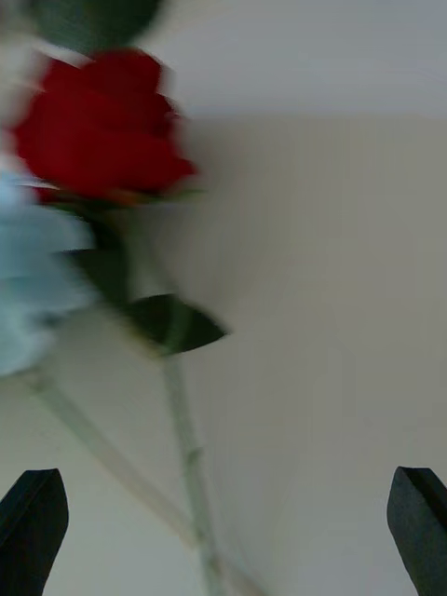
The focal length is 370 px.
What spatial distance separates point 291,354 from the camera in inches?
7.99

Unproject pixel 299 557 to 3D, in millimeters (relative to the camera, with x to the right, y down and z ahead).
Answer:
(45, 144, 202)

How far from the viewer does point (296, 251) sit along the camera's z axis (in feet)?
0.67

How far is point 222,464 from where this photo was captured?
0.21 metres

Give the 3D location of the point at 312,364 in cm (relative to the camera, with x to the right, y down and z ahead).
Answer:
(5.1, 3.6, 20.1)

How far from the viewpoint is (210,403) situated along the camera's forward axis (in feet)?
0.69

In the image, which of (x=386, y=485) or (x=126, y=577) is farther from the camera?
(x=126, y=577)

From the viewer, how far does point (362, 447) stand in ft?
0.64

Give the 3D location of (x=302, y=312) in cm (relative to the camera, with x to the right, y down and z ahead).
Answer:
(4.6, 0.7, 20.2)

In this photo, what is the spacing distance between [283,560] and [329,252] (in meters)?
0.17

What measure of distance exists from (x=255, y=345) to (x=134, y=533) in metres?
0.14

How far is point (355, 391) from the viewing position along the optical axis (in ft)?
0.65

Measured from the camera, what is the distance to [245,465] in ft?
0.68

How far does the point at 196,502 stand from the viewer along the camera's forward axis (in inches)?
8.37

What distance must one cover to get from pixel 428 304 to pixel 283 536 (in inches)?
5.91

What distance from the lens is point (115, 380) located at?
8.74 inches

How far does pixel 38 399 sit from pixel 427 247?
245mm

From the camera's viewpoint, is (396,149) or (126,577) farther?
(126,577)

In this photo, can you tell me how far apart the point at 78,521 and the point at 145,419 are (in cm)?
8.1

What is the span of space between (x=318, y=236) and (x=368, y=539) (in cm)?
16.6
